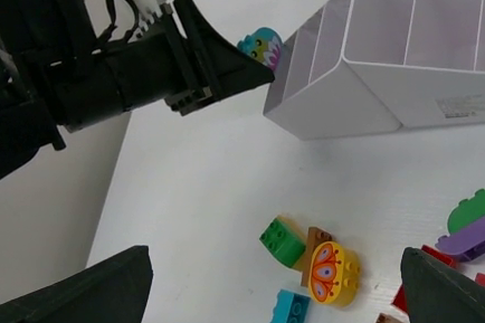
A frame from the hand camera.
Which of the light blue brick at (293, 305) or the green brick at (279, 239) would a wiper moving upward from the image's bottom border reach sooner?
the light blue brick
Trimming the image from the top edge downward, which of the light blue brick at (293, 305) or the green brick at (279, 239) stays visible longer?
the light blue brick
